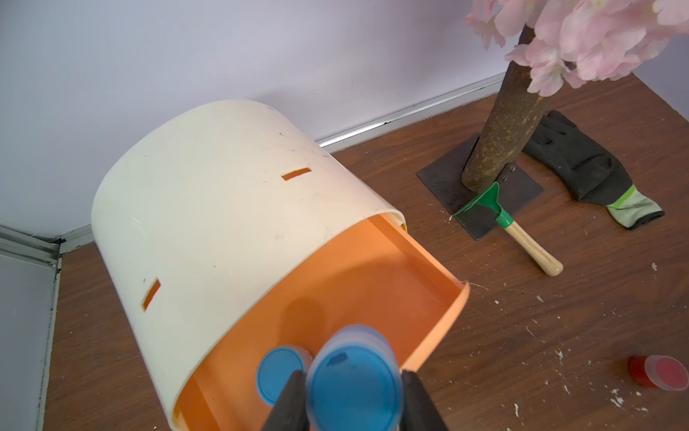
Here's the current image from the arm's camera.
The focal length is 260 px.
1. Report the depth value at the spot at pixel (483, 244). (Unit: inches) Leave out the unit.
15.3
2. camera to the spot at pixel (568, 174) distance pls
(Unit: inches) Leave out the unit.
16.0
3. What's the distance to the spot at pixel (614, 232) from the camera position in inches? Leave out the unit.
14.8
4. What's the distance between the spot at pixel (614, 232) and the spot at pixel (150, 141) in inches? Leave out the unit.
23.0
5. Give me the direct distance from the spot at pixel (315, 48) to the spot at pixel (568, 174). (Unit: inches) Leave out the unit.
16.9
